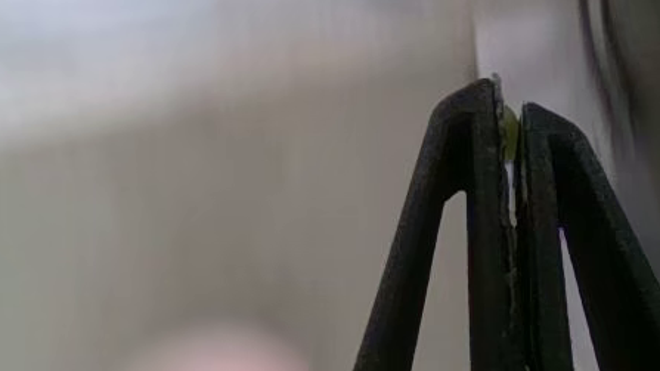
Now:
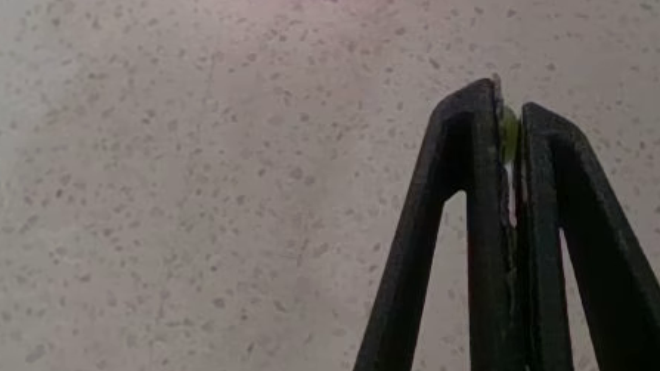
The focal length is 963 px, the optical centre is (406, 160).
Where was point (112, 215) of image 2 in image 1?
out of view
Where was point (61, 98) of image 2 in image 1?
out of view
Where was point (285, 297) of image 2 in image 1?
out of view
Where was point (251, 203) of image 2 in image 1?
out of view
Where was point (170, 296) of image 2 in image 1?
out of view
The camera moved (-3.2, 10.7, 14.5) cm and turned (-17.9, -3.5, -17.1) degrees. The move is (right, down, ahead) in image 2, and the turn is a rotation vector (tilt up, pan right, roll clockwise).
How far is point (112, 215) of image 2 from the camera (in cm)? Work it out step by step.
Same point in image 1: out of view, so can't triangulate
Estimated depth ≈ 32.5 cm
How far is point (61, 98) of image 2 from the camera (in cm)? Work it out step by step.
Same point in image 1: out of view, so can't triangulate
Estimated depth ≈ 34.7 cm
